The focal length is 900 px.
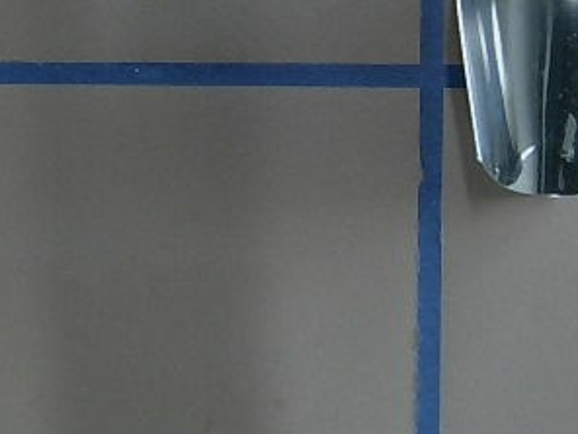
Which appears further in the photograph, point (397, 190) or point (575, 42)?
point (397, 190)

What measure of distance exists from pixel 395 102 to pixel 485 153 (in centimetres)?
4.5

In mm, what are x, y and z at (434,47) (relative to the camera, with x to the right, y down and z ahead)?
(62, -72, 381)

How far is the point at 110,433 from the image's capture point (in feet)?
1.295

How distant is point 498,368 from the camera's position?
386 millimetres

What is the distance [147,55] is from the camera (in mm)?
386

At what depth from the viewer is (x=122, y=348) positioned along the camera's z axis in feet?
1.289

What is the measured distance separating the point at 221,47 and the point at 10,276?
135 millimetres

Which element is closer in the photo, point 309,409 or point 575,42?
point 575,42

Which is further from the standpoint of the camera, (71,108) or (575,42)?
(71,108)

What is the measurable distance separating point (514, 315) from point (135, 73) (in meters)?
0.191

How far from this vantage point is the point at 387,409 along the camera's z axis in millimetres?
389

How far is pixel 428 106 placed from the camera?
0.382 m

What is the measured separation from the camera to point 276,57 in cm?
38.4

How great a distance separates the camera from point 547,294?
1.259 feet

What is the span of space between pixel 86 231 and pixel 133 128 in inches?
1.94

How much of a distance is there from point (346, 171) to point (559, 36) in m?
0.102

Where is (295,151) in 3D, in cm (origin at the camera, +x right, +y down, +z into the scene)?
(0.3, -2.8, 38.6)

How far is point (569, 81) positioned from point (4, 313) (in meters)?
0.255

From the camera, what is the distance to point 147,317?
392 millimetres

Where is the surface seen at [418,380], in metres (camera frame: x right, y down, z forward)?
(0.054, 0.068, 0.388)
